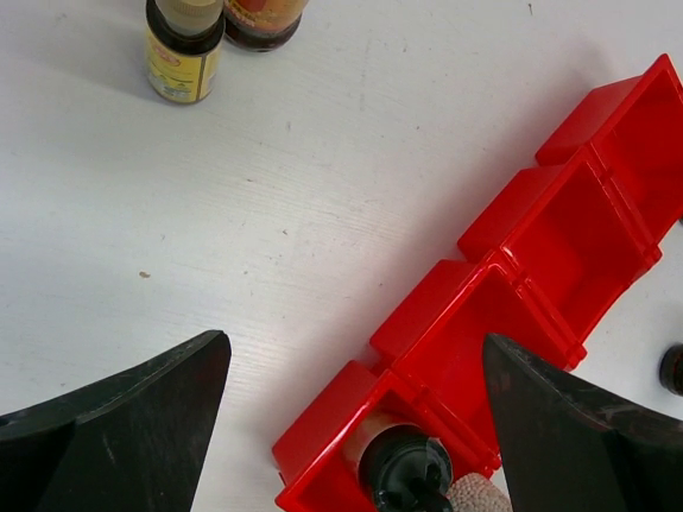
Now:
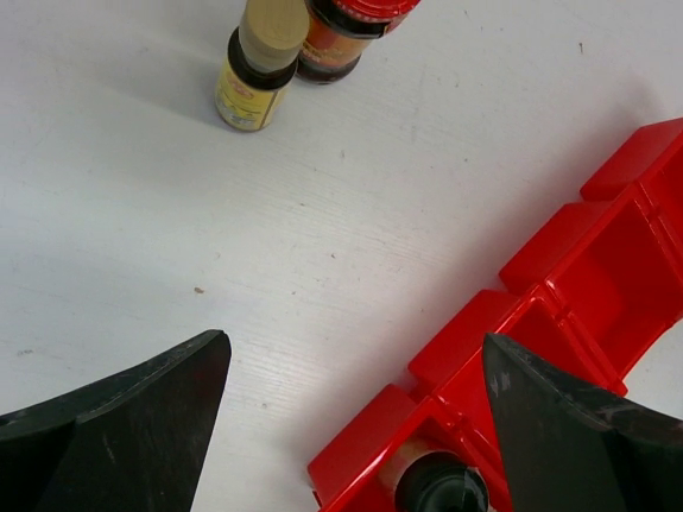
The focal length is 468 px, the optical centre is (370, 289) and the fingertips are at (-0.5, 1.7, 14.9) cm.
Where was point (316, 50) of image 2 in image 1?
[249, 13]
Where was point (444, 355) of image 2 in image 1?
[404, 328]
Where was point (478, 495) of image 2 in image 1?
[440, 465]
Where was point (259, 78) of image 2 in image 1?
[183, 42]
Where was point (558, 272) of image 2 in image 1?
[513, 238]
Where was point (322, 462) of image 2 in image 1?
[286, 443]
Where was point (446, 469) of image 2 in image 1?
[407, 442]
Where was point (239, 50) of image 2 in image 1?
[157, 12]
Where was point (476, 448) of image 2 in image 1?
[440, 418]
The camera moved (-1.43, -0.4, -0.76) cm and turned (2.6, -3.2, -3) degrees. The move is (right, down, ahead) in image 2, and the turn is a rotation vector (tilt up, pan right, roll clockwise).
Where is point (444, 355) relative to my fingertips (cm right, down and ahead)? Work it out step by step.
Same point in image 1: (404, 328)
Lens distortion: small
With the camera's turn undone = (404, 328) rotated by (-2.6, 3.2, 3) degrees = (428, 352)
Parallax in x = 428 − 444 = -16 px
Pixels from centre = 428 − 370 = 58 px
Depth = (focal length × move right − pixels from centre × move ahead) ÷ parallax = (468 × (-1.43) − 58 × (-0.76)) ÷ (-16) = (-669.24 − (-44.08)) ÷ (-16) = -625.16 ÷ (-16) = 39.1 cm
Right of the camera = (x − centre x) × depth ÷ focal length = (444 − 370) × 39.1 ÷ 468 = 6.2 cm
Down from the camera = (y − centre y) × depth ÷ focal length = (355 − 289) × 39.1 ÷ 468 = 5.5 cm
From the fingertips = (right, down, depth) − fingertips = (6.2, 5.5, 39.1) − (-0.5, 1.7, 14.9) = (6.7, 3.8, 24.2) cm
Is that point where the fingertips would close? no
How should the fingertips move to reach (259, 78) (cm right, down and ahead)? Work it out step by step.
Same point in image 1: (183, 42)
Lens distortion: small
With the camera's turn undone = (183, 42) rotated by (-2.6, 3.2, 3) degrees = (228, 65)
Parallax in x = 228 − 259 = -31 px
Pixels from centre = 228 − 370 = -142 px
Depth = (focal length × move right − pixels from centre × move ahead) ÷ parallax = (468 × (-1.43) − (-142) × (-0.76)) ÷ (-31) = (-669.24 − 107.92) ÷ (-31) = -777.16 ÷ (-31) = 25.1 cm
Right of the camera = (x − centre x) × depth ÷ focal length = (259 − 370) × 25.1 ÷ 468 = -6.0 cm
Down from the camera = (y − centre y) × depth ÷ focal length = (78 − 289) × 25.1 ÷ 468 = -11.3 cm
From the fingertips = (right, down, depth) − fingertips = (-6.0, -11.3, 25.1) − (-0.5, 1.7, 14.9) = (-5.5, -13.0, 10.2) cm
Is that point where the fingertips would close? no
